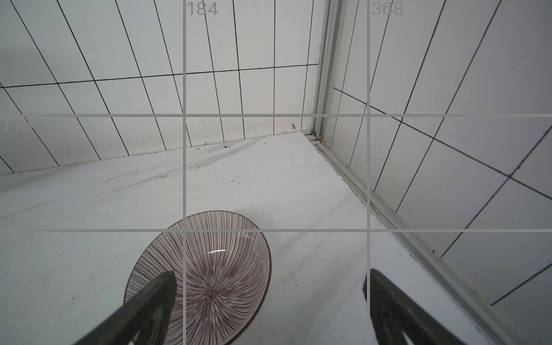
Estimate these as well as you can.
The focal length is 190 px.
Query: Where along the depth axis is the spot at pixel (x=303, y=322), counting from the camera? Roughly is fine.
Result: 18cm
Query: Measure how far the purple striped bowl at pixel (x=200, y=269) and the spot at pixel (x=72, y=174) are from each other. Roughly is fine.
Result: 35cm
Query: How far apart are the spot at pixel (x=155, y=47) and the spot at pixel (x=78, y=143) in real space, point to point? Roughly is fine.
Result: 24cm
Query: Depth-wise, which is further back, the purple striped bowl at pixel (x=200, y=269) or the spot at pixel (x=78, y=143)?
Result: The spot at pixel (x=78, y=143)
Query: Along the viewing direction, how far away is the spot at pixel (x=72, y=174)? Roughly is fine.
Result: 37cm
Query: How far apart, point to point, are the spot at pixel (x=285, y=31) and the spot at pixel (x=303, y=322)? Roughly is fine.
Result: 44cm
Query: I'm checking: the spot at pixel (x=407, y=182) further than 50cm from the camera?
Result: No
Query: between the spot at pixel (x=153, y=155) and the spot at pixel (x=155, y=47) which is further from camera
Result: The spot at pixel (x=153, y=155)
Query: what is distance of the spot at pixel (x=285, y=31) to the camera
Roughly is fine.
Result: 38cm
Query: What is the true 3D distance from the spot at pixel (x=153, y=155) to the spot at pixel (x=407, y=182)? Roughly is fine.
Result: 47cm
